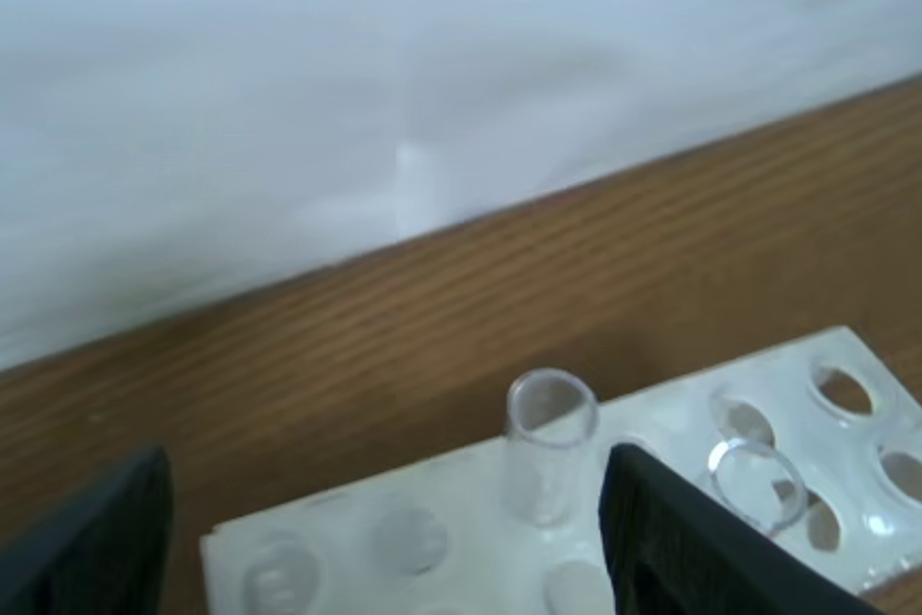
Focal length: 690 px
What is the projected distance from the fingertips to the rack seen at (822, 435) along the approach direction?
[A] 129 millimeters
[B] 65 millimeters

B

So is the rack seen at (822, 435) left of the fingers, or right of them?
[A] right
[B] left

A

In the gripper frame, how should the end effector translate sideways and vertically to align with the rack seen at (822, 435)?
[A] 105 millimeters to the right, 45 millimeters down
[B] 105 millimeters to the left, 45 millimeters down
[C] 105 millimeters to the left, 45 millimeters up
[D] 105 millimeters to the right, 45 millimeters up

A

